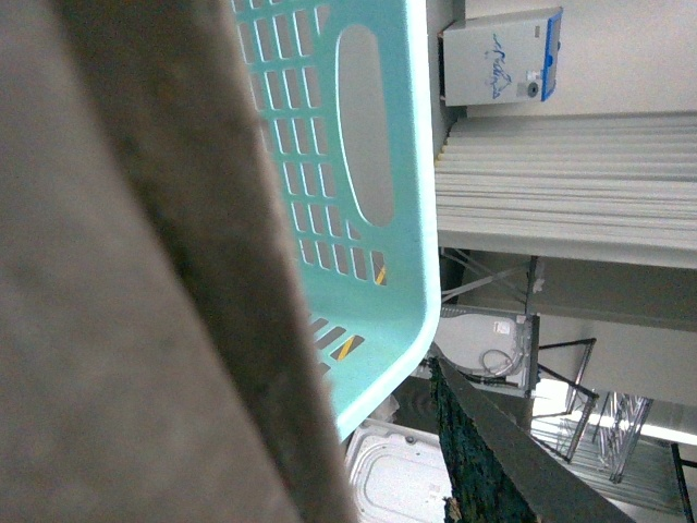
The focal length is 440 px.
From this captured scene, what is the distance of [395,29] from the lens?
0.669 feet

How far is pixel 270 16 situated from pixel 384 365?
0.699ft

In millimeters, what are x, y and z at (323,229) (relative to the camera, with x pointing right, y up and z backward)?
(-16, 25, -292)

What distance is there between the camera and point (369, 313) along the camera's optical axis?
0.956ft

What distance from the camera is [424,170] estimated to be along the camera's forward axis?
230mm

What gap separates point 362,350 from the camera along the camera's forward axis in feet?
0.901

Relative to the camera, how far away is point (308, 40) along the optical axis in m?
0.244

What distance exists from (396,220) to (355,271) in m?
0.053

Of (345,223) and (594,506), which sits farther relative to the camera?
(345,223)

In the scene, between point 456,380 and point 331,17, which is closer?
point 456,380

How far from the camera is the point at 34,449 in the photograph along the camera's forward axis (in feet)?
0.205

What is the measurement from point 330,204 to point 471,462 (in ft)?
0.714

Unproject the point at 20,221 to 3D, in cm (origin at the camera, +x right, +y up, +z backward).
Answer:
(-5.0, 0.7, -6.5)

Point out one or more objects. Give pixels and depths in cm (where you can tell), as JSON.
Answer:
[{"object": "basket", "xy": [370, 295], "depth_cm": 28.6}, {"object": "brown handle", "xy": [132, 274]}]

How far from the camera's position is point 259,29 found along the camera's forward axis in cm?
25.8

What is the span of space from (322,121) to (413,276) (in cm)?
10.6

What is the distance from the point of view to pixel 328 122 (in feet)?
0.840

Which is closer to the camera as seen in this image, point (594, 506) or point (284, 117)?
point (594, 506)
